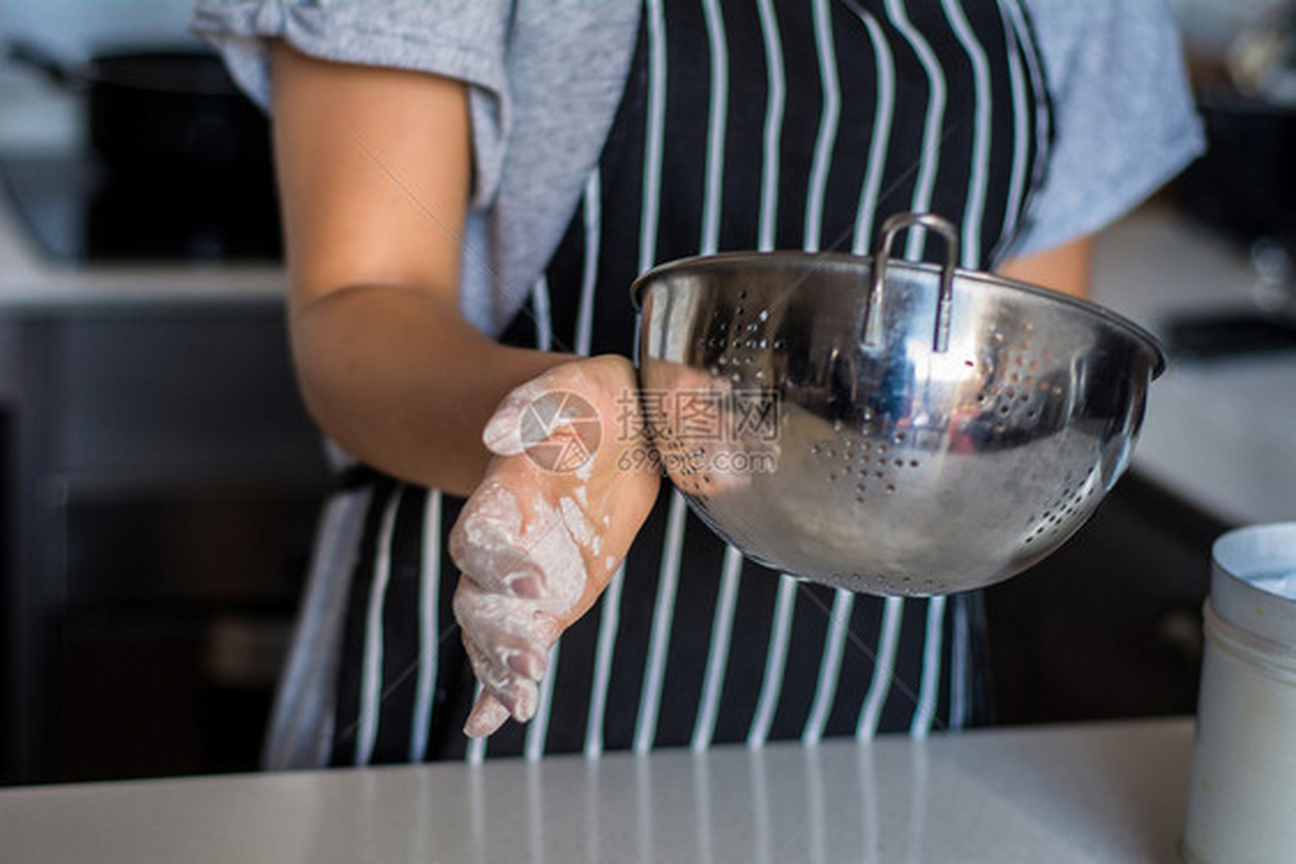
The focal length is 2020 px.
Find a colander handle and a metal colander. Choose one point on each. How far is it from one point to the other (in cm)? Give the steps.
Colander handle: at (946, 277), depth ≈ 83.5 cm
Metal colander: at (884, 413), depth ≈ 85.6 cm
Gap across the image ≈ 6.1 cm
Depth gap = 85.6 - 83.5 = 2.1 cm
Distance = √(gap across the image² + depth gap²) = √(6.1² + 2.1²) = 6.5 cm
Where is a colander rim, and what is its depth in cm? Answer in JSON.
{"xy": [912, 268], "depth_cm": 83.9}
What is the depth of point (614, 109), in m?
1.226
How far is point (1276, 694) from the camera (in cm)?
98.2
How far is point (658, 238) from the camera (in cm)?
124.8
